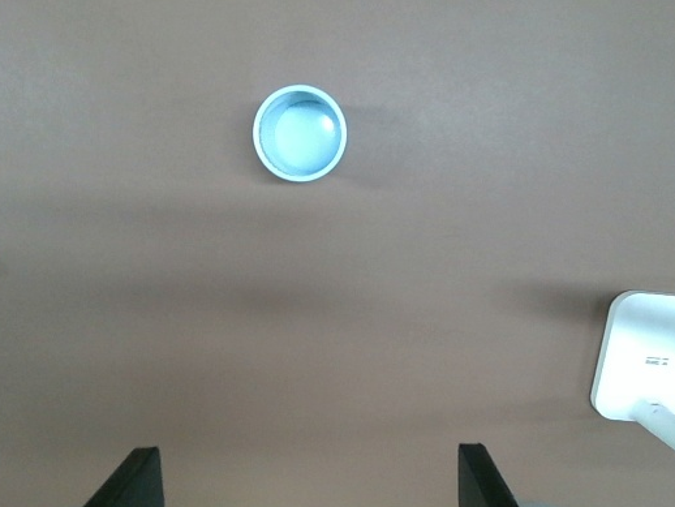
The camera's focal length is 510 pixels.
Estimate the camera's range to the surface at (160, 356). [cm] 63.7
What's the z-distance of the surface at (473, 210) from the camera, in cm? 59.5
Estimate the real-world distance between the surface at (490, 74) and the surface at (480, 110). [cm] 3.9
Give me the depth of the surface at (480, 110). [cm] 57.3
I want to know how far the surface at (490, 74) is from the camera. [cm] 56.6
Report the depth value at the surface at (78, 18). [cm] 56.2
